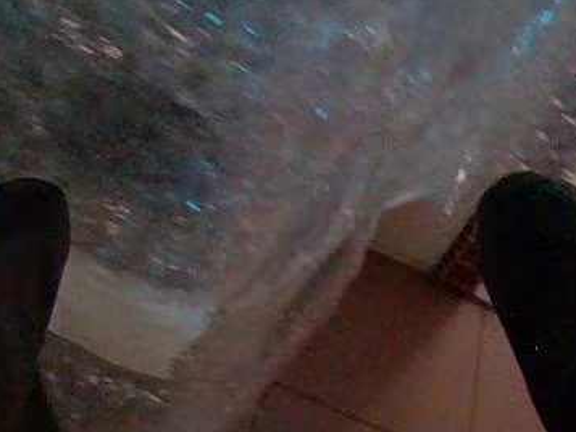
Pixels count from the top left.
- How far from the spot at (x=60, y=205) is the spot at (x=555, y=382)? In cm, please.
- Approximately 8.2 centimeters
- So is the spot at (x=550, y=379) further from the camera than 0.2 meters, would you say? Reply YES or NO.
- NO
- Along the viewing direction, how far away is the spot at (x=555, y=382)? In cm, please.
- Approximately 8.1 centimeters
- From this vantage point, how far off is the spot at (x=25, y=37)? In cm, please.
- Approximately 10.0 centimeters
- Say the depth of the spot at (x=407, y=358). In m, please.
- Approximately 0.918 meters
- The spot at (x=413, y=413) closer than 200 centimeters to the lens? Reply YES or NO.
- YES
